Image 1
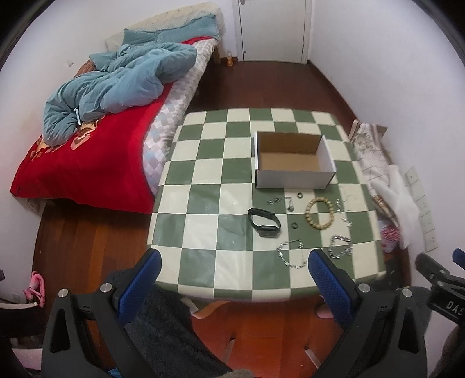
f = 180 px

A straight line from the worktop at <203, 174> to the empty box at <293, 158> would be 24.2 centimeters long.
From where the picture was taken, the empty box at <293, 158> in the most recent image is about 45.2 centimeters away.
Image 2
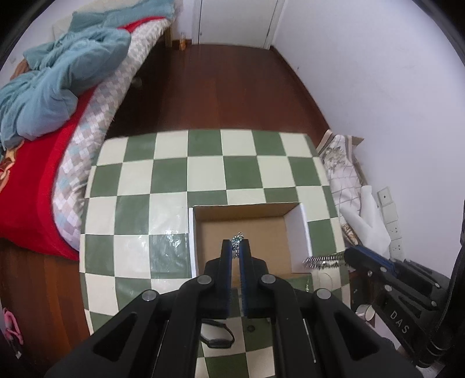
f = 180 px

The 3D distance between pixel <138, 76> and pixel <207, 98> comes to 73.7 centimeters.
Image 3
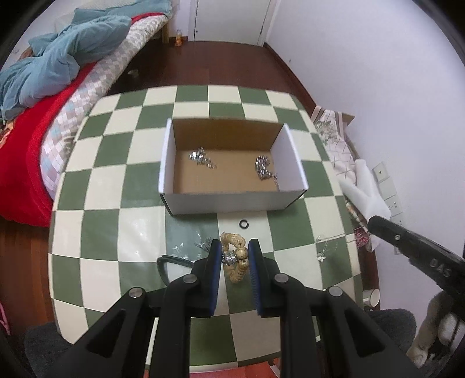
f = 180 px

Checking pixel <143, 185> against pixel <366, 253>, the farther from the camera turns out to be pixel <366, 253>.
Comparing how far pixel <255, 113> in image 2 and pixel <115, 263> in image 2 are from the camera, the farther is pixel <255, 113> in image 2.
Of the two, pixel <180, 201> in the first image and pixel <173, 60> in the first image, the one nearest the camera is pixel <180, 201> in the first image.
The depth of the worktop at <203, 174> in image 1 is 45.0 centimeters.
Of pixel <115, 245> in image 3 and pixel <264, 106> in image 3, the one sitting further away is pixel <264, 106> in image 3.
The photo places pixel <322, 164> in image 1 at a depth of 40.6 centimeters.
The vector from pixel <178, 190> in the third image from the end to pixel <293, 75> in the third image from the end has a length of 193.9 centimeters.
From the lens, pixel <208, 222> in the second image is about 31.7 centimeters away.
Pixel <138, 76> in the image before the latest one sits 109.9 centimeters from the camera.
